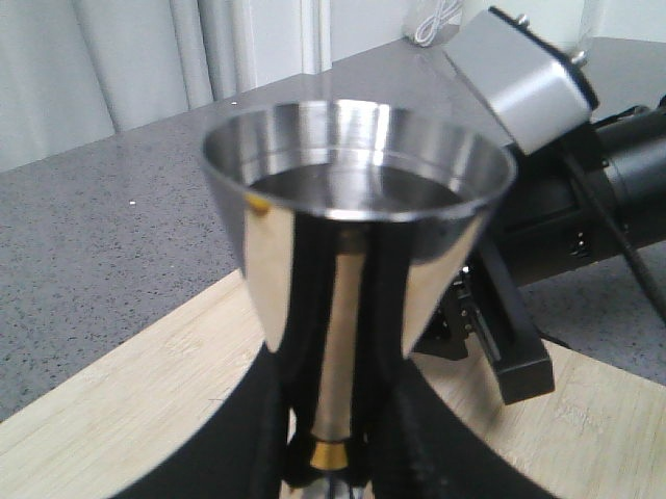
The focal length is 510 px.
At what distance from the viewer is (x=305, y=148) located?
104 mm

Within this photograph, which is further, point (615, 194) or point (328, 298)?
point (615, 194)

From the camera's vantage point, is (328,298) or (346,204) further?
(346,204)

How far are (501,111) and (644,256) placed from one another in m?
0.27

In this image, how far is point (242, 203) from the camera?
0.07 m

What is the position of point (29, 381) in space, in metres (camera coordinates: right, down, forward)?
(-0.162, 0.081, 0.277)

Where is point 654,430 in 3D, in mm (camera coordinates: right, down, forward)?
(139, 88, 224)

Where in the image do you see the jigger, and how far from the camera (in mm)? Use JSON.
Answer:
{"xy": [355, 238], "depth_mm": 62}

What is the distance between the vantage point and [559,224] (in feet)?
0.69

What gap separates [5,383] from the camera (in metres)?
0.28

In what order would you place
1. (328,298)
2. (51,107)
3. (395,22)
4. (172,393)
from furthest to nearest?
(395,22) > (51,107) > (172,393) > (328,298)

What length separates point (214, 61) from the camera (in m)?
0.71

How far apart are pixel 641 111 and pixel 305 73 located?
0.68 m

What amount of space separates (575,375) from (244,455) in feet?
0.75

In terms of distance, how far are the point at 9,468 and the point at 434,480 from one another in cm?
21.8

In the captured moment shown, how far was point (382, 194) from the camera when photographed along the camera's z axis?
0.10 meters

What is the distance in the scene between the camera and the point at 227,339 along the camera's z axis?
27.6 cm

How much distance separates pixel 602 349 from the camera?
293 mm
